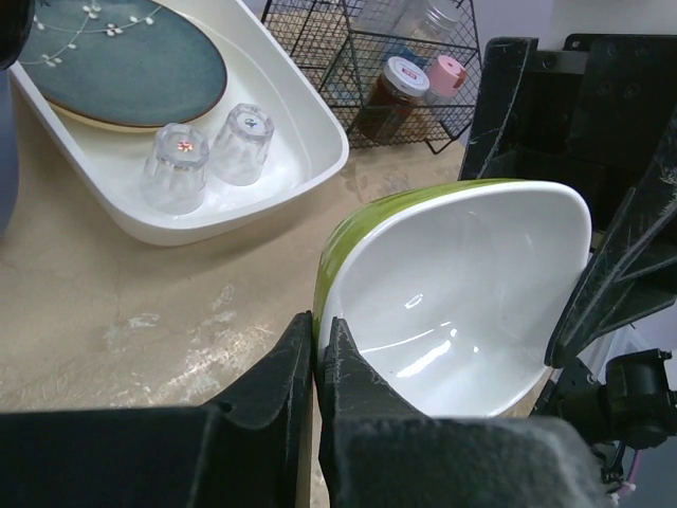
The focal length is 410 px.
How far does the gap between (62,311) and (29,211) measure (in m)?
0.10

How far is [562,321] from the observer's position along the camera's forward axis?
0.15 meters

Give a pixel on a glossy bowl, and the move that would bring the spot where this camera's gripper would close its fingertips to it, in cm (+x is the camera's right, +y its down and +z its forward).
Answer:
(465, 296), offset (5.9, -0.8, 2.5)

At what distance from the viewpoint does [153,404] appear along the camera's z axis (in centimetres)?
32.7

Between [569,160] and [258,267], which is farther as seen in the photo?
[258,267]

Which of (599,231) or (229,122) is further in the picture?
(229,122)

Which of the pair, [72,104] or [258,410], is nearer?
[258,410]

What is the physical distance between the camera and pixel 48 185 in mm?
369

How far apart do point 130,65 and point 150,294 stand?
0.27 metres

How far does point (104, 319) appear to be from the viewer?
0.34 m

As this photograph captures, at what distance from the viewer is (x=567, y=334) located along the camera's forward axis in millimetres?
145

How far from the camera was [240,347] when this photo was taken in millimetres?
382

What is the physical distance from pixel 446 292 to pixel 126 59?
0.46 m

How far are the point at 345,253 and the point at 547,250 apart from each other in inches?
3.25

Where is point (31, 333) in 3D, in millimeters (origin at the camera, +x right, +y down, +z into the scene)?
(-240, 58, 311)

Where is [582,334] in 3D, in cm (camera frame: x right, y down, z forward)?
(8.6, 2.8, 14.8)

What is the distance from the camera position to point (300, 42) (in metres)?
0.64

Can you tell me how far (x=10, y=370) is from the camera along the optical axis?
0.29 meters
